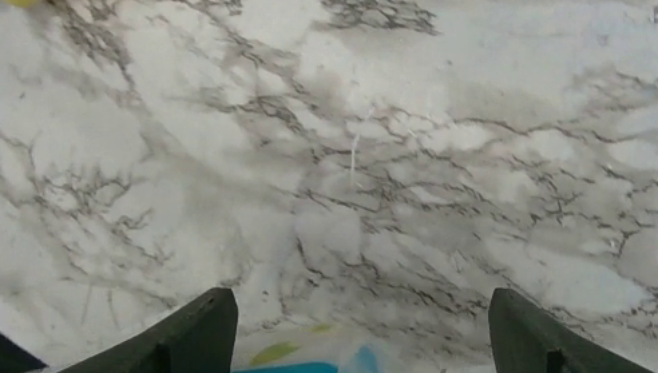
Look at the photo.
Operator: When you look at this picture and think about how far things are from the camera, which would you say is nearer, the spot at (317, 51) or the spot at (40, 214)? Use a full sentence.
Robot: Looking at the spot at (317, 51) and the spot at (40, 214), what sits nearer the lens is the spot at (317, 51).
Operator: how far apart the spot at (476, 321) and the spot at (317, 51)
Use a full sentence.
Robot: Taking depth into account, the spot at (476, 321) and the spot at (317, 51) are 0.170 m apart.
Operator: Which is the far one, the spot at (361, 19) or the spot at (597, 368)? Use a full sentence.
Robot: Checking the spot at (361, 19) against the spot at (597, 368), the farther from the camera turns out to be the spot at (361, 19).
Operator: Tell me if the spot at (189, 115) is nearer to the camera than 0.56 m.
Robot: yes
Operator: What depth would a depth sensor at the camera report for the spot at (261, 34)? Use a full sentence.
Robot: The spot at (261, 34) sits 0.347 m from the camera.
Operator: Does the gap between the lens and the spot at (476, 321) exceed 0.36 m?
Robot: no
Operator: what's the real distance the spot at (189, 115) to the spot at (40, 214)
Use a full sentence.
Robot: Going straight from the spot at (189, 115) to the spot at (40, 214) covers 0.142 m.
